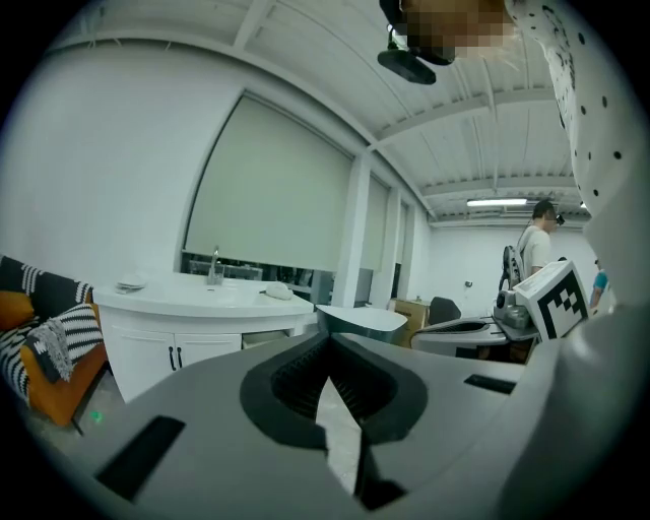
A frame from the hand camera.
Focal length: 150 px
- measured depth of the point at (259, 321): 683 mm
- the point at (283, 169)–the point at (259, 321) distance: 1364 mm
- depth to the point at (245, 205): 1163 mm
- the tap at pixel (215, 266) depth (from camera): 866 mm
